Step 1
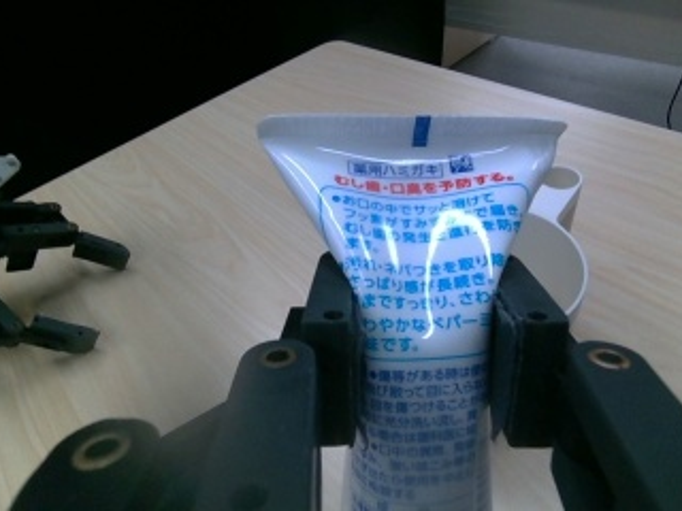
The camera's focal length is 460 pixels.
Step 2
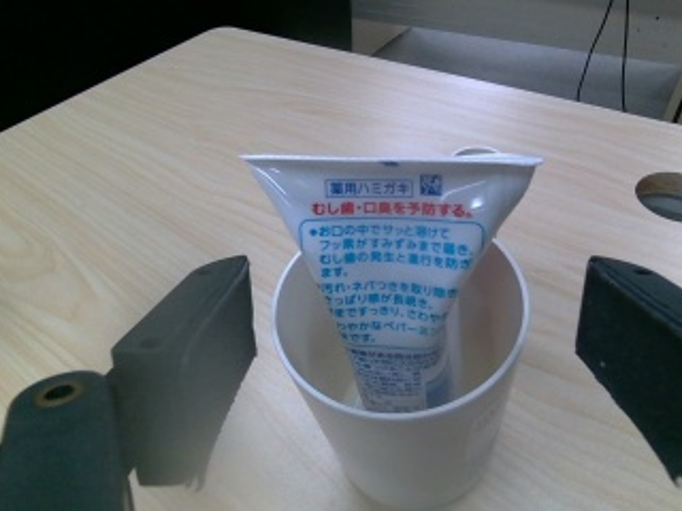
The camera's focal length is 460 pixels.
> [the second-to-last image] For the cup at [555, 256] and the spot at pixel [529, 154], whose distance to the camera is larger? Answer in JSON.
{"result": "cup at [555, 256]"}
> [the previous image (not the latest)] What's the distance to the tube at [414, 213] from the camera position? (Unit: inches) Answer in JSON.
{"result_in": 3.4}
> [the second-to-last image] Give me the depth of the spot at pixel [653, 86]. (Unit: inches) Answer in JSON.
{"result_in": 53.8}
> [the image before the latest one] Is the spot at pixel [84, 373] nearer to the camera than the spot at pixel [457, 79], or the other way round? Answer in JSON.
{"result": "spot at pixel [84, 373]"}
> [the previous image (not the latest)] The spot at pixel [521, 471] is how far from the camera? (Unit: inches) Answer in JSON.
{"result_in": 8.9}
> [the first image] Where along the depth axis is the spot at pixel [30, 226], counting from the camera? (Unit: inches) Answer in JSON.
{"result_in": 14.1}
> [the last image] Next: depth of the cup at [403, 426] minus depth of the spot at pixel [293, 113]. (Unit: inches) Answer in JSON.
{"result_in": -12.0}
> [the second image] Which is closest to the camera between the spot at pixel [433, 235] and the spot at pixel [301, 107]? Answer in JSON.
{"result": "spot at pixel [433, 235]"}
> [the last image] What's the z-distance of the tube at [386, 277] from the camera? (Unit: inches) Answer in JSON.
{"result_in": 4.2}
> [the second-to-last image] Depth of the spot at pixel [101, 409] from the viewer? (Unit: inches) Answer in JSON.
{"result_in": 12.1}
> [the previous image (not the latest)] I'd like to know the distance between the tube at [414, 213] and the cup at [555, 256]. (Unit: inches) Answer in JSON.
{"result_in": 5.9}
